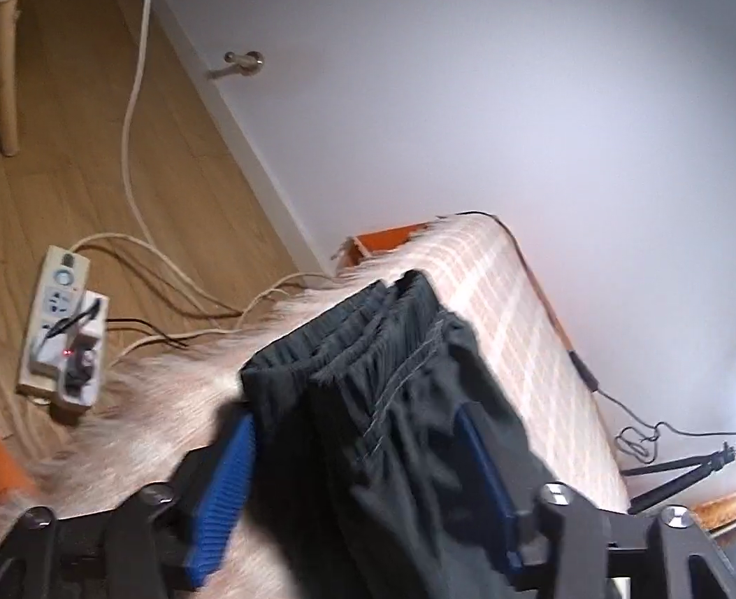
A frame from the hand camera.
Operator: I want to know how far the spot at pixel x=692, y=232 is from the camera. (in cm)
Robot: It's about 48.5 cm away.
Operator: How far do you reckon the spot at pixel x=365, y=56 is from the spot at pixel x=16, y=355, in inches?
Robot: The distance is about 25.2 in.
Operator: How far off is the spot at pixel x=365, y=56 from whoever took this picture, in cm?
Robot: About 61.5 cm.
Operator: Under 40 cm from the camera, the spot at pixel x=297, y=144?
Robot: no
